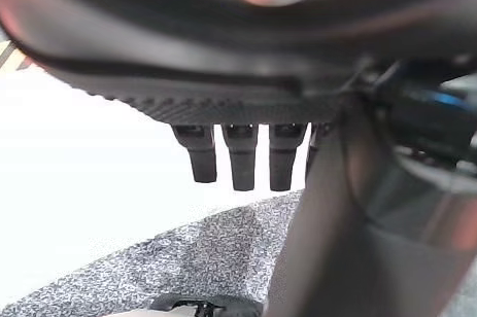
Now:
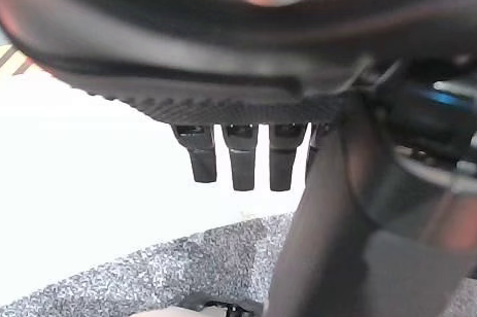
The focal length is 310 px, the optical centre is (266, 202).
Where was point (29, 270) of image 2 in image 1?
out of view
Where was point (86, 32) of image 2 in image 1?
on the gripper
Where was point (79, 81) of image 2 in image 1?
on the gripper
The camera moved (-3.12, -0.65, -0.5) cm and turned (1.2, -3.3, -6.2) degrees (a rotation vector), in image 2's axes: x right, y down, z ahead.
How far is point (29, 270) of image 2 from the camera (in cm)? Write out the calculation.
Match in image 1: out of view, so can't triangulate
Depth ≈ 45.9 cm
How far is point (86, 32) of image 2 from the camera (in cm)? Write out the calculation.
Match in image 1: it moves with the camera, so can't triangulate
Depth ≈ 5.2 cm
